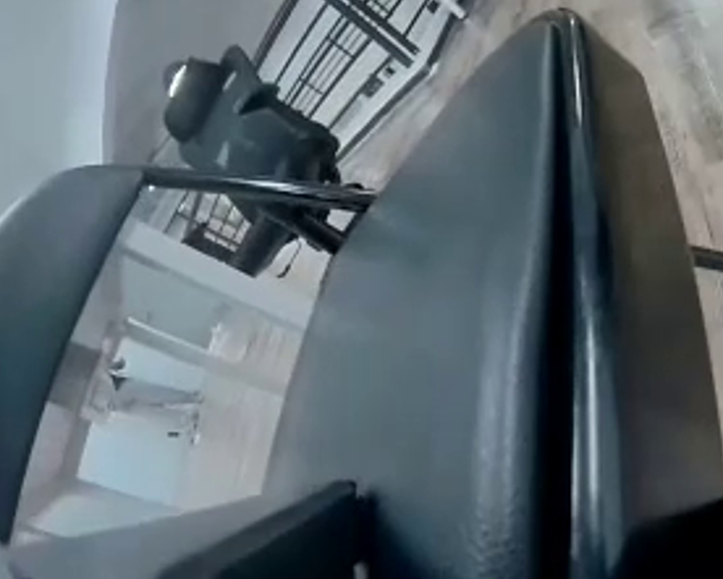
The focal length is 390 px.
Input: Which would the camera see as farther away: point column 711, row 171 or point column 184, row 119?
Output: Point column 184, row 119.
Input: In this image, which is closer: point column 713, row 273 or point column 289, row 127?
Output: Point column 713, row 273.
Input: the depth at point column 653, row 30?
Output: 723 mm.
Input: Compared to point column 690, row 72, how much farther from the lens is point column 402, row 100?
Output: 2110 mm.
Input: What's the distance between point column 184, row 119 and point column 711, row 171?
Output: 1893 mm.
